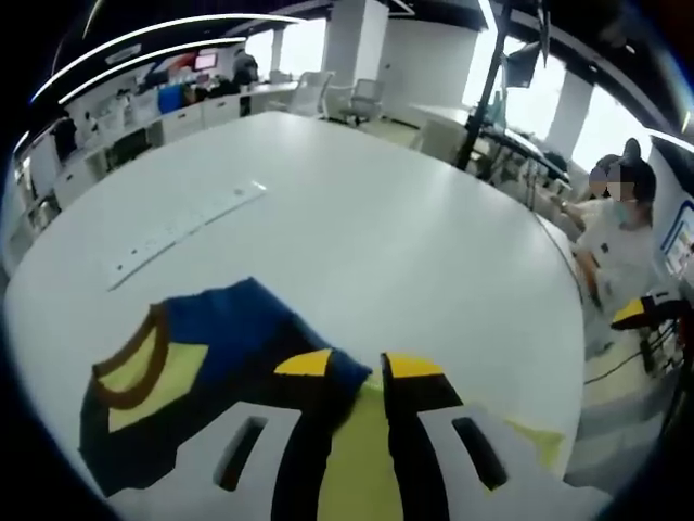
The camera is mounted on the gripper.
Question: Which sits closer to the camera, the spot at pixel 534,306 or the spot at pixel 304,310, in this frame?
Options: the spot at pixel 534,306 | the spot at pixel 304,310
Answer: the spot at pixel 304,310

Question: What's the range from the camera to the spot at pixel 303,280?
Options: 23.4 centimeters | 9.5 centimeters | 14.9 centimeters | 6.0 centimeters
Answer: 23.4 centimeters

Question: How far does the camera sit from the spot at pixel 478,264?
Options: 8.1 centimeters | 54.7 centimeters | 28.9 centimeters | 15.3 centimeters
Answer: 28.9 centimeters

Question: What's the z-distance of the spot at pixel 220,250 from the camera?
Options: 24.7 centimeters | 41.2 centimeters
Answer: 24.7 centimeters

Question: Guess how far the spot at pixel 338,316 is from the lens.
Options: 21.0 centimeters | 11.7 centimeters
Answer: 21.0 centimeters

